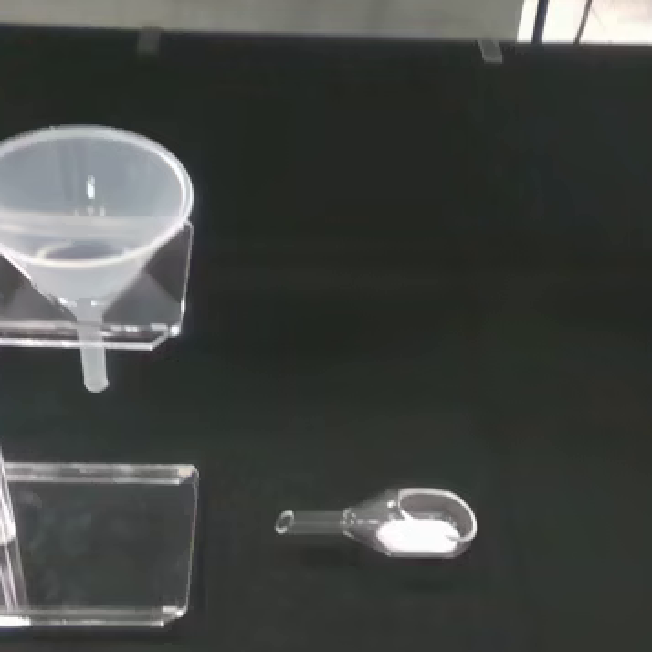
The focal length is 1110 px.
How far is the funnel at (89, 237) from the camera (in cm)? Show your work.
Real size ≈ 7.6 cm
Endpoints: (31, 281), (182, 168)
Size in pixels = √((182 − 31)² + (281 − 168)²) = 189 px
Distance from the camera = focal length × real size ÷ size in pixels = 1110 × 7.6 ÷ 189 = 44.6 cm
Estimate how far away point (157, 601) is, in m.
0.557
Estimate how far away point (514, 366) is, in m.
0.706
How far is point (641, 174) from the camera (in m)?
0.882
